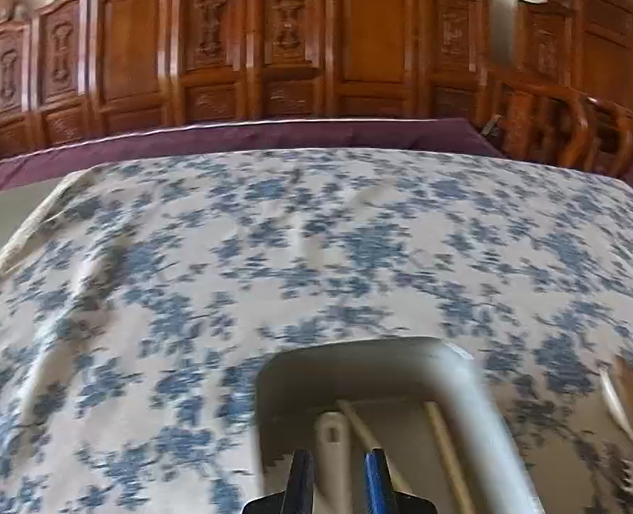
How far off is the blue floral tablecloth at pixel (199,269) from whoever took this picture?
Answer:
It's roughly 39.5 centimeters from the lens.
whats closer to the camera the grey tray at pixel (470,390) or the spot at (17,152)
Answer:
The grey tray at pixel (470,390) is closest.
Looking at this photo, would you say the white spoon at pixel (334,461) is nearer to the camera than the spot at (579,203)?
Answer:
yes
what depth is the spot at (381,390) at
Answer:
26.1 centimeters from the camera.
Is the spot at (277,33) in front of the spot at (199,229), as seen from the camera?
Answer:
no
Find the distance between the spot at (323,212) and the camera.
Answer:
Roughly 48.6 centimeters from the viewpoint.
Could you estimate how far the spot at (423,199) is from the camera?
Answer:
The depth is 52.7 centimeters.
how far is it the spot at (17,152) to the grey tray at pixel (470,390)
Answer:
Close to 153.8 centimeters.
